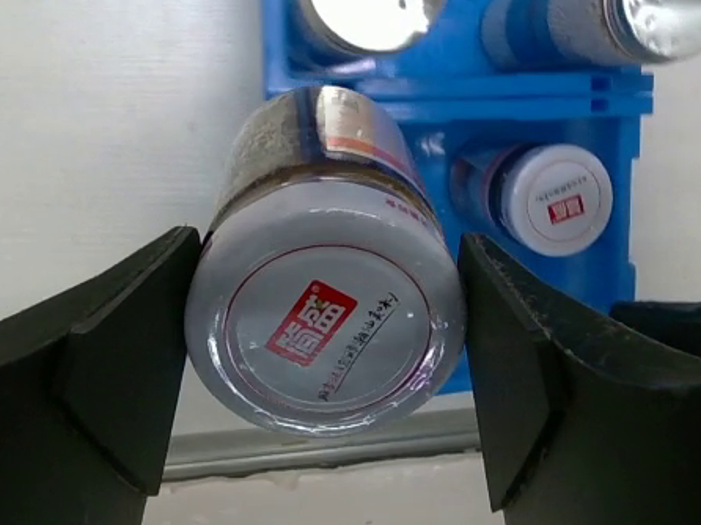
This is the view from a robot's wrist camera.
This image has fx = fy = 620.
The physical width of the red-marked silvery lid @ x=326, y=312 comes out to 6 cm.
The actual distance between the silver-capped container @ x=648, y=3 and the red-marked silvery lid @ x=326, y=312 is close to 22 cm.
The photo places the red-marked silvery lid @ x=326, y=312 at a depth of 12 cm.
